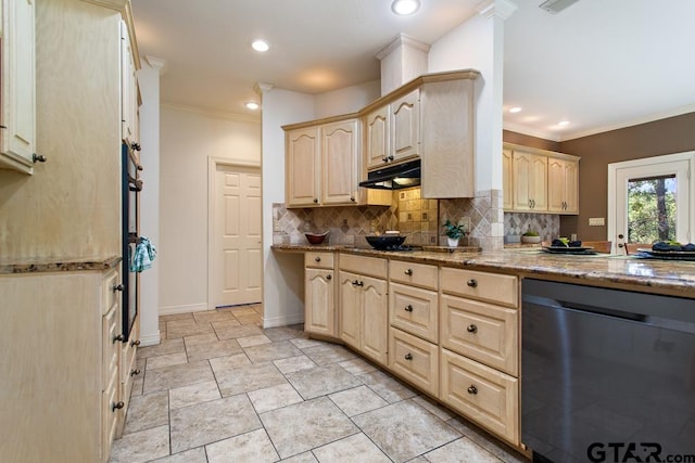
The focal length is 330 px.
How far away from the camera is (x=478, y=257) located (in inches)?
73.9

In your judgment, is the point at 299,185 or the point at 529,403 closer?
the point at 529,403

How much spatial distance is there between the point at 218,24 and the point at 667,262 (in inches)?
130

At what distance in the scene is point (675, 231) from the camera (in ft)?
14.7

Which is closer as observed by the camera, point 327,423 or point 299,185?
point 327,423

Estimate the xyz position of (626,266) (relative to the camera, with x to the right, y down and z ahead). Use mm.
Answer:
(1204, 150, 1443)

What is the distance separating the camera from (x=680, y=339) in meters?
1.02

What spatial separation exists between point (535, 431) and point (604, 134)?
18.1 ft

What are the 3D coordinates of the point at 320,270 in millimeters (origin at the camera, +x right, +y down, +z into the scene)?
(-246, 361, 3088)

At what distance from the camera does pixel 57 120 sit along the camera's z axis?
5.24 feet

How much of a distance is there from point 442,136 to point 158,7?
229 centimetres

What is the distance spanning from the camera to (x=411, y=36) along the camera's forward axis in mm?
2783

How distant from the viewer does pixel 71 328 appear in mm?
1314

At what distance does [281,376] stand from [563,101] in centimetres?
467

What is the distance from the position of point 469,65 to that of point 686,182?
4.05 metres

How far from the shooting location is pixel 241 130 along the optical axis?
4.62 metres

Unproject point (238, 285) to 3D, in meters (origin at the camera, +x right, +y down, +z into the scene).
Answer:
(-1.53, 0.76, 4.67)

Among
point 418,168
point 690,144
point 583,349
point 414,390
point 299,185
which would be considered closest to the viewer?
point 583,349

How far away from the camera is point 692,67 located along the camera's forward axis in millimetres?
3434

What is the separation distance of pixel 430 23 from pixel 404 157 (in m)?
1.05

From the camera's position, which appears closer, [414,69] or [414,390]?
[414,390]

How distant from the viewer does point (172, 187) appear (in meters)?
4.21

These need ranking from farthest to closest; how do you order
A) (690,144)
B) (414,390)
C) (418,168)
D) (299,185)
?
1. (690,144)
2. (299,185)
3. (418,168)
4. (414,390)
